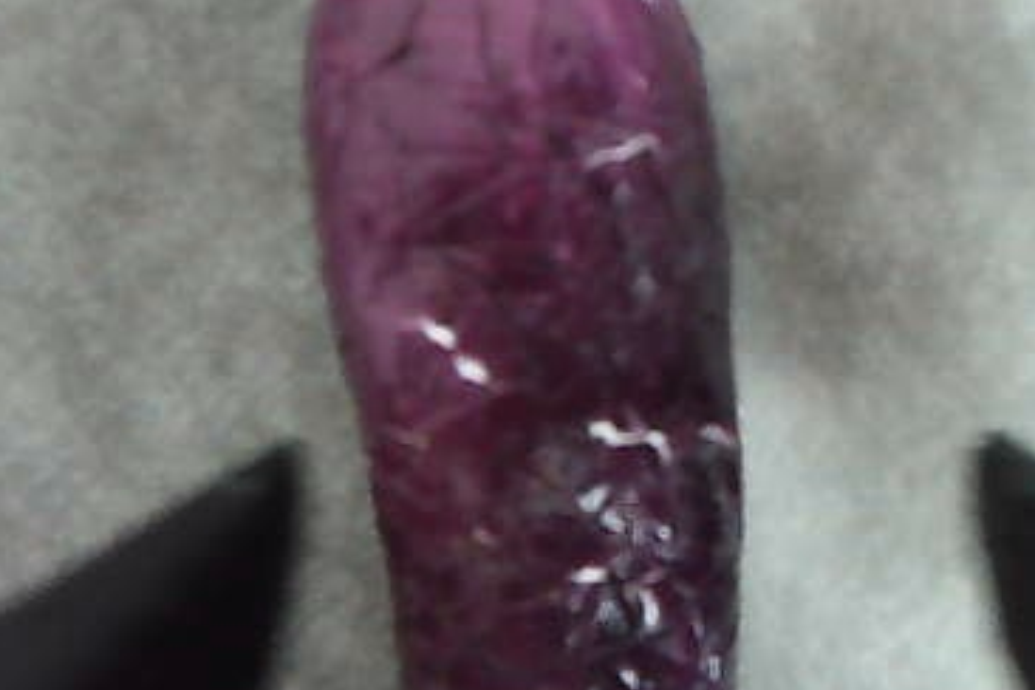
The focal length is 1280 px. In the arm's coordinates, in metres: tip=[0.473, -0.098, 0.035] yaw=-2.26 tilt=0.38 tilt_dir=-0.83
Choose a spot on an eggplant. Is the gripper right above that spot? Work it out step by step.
Eggplant: pixel (535, 476)
Where the gripper would land: (637, 479)
Gap right in the image ~ -0.010 m
Gap up in the image ~ 0.005 m
Image right, in the arm's axes = (cos(yaw), sin(yaw)) = (cos(-2.26), sin(-2.26)) = (-0.636, -0.772)
Image up, in the arm's axes = (-sin(yaw), cos(yaw)) = (0.772, -0.636)
Move = gap right * image right + gap up * image up = -0.010 * (-0.636, -0.772) + 0.005 * (0.772, -0.636) = (0.010, 0.005) m
Goal = tip + move = (0.473, -0.098) + (0.010, 0.005) = (0.483, -0.093) m
Distance to move = sqrt(0.010**2 + 0.005**2) = 0.011 m
Lined up (within 0.02 m)? 0.011 < 0.02, so yes
